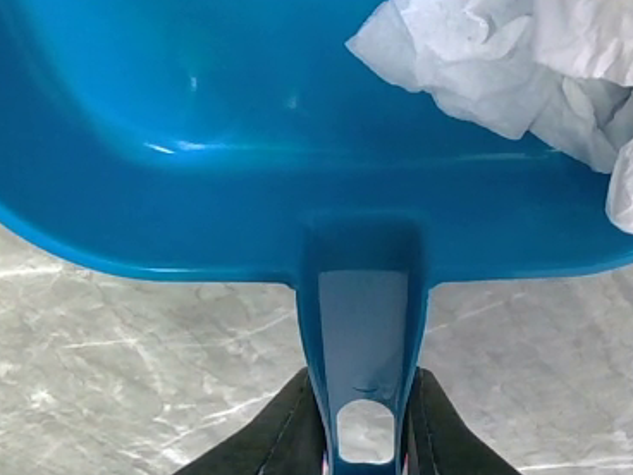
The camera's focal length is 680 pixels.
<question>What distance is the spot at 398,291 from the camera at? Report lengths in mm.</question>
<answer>The depth is 108 mm.</answer>
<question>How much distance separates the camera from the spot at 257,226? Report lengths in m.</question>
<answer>Close to 0.110 m.</answer>
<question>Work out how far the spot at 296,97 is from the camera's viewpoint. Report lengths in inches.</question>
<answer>Close to 4.5 in.</answer>
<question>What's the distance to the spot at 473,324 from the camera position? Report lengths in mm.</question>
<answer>Approximately 152 mm.</answer>
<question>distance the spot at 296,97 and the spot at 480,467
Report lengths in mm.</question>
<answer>Close to 65 mm.</answer>
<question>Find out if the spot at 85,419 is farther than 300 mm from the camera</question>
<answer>No.</answer>
